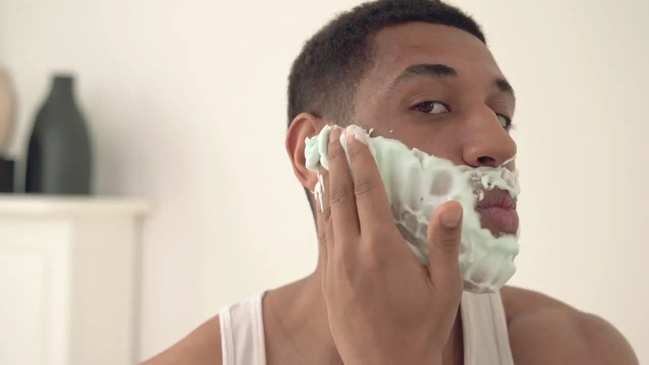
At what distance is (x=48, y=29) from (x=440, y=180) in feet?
4.84

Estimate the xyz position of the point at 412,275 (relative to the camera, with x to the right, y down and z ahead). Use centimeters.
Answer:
(8, 9, 49)

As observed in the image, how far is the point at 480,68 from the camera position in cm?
64

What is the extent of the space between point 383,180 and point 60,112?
3.57 feet

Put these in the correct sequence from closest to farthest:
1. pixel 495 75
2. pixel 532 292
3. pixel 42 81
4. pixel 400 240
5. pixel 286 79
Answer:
pixel 400 240
pixel 495 75
pixel 532 292
pixel 286 79
pixel 42 81

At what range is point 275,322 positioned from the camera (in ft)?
2.65

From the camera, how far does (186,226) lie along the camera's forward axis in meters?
1.36

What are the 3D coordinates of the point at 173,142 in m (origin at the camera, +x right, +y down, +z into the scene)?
(-0.39, -0.10, 1.38)

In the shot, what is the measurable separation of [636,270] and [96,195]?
4.38 feet

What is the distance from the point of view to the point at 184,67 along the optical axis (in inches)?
53.7

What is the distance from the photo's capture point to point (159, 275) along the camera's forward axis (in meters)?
1.40

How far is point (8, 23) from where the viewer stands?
1672mm

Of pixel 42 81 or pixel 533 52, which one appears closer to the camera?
pixel 533 52

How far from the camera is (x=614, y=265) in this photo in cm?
96

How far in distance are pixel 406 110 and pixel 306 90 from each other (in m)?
0.22

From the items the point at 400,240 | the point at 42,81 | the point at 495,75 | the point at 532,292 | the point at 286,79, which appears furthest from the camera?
the point at 42,81

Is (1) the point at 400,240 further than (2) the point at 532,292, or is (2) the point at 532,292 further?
(2) the point at 532,292

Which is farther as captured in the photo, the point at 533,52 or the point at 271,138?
the point at 271,138

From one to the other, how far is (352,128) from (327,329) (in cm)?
34

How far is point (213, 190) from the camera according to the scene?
4.34ft

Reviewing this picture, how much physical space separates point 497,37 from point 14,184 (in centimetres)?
129

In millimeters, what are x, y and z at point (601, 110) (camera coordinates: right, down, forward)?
(503, -131, 970)

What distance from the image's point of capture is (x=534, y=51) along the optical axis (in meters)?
1.01
